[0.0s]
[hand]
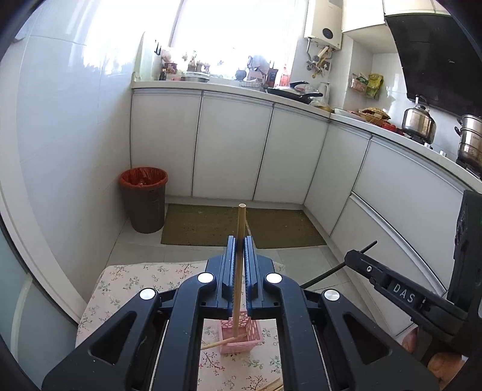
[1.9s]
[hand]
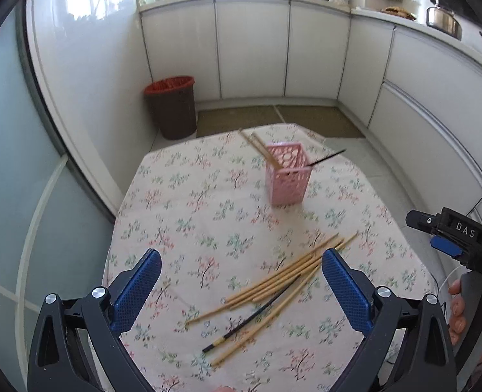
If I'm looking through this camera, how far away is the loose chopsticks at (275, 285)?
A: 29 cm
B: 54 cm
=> A
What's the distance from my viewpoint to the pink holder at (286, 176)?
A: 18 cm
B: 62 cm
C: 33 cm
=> C
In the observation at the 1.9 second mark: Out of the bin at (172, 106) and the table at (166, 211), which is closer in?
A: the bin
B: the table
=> B
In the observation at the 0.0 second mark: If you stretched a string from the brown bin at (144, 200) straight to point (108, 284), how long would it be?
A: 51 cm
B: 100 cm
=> A
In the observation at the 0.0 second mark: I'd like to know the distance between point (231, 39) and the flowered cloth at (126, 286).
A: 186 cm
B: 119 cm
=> A
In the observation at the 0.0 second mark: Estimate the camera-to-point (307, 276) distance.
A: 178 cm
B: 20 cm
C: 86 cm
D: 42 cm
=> C
